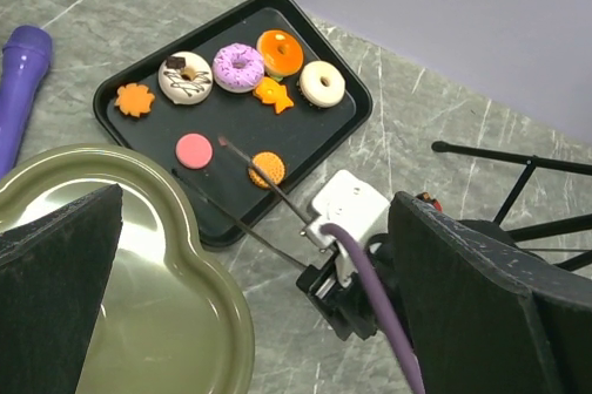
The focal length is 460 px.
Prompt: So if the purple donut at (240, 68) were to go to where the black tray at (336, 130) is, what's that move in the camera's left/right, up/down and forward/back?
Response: 5.3 inches right, 3.1 inches down, 2.6 inches forward

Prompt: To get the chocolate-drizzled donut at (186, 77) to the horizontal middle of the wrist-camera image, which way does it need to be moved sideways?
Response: Right

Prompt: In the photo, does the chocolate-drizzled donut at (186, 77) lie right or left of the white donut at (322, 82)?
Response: Left

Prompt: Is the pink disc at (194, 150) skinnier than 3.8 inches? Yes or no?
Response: Yes

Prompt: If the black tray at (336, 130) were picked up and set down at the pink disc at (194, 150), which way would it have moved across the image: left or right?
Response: Left

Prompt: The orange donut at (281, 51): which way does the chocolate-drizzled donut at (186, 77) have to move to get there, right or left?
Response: Right

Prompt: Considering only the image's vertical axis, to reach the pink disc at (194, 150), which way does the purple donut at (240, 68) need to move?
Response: Down

